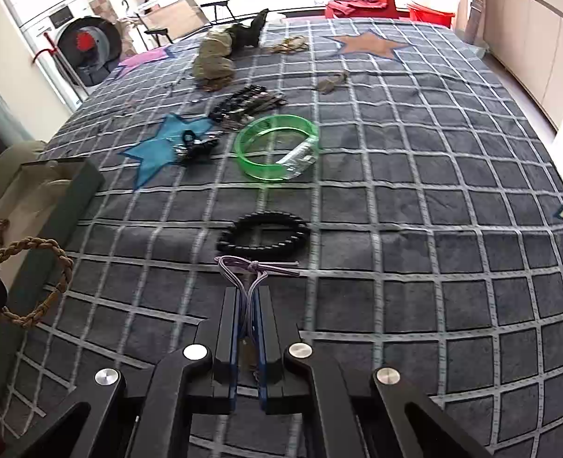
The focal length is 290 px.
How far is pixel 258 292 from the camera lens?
0.116m

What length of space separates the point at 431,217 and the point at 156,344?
21.7 cm

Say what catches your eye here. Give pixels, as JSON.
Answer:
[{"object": "translucent green plastic bangle", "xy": [274, 147]}, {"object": "purple cord", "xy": [248, 269]}, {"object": "black beaded bracelet", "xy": [264, 234]}]

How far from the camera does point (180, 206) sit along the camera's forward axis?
9.34 inches

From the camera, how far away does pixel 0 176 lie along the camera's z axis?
1.593 ft

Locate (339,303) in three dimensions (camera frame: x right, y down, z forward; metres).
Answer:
(0.037, 0.046, 0.173)

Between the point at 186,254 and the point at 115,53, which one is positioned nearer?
the point at 186,254

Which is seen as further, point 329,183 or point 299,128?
point 299,128

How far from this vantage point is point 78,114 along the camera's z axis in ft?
1.387

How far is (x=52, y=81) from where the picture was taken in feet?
3.019

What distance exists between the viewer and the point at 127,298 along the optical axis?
194 millimetres

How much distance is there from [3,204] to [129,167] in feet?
0.823

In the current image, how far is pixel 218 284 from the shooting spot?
0.191 m

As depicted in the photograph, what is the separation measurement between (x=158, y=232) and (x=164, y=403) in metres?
0.190

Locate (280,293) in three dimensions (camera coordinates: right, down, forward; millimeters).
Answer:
(0, 41, 182)

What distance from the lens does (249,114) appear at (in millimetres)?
294

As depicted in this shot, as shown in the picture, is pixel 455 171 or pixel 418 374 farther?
pixel 455 171
